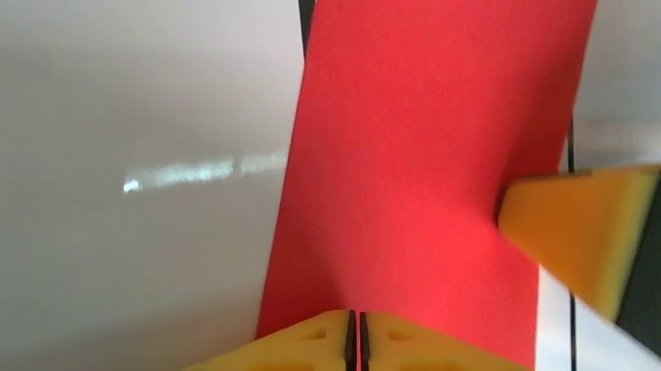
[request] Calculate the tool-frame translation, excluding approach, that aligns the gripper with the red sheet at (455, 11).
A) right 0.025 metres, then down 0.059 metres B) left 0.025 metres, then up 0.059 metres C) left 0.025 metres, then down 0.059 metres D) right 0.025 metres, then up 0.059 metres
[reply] D) right 0.025 metres, then up 0.059 metres
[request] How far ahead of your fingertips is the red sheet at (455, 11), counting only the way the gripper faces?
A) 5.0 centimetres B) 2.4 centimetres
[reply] A) 5.0 centimetres
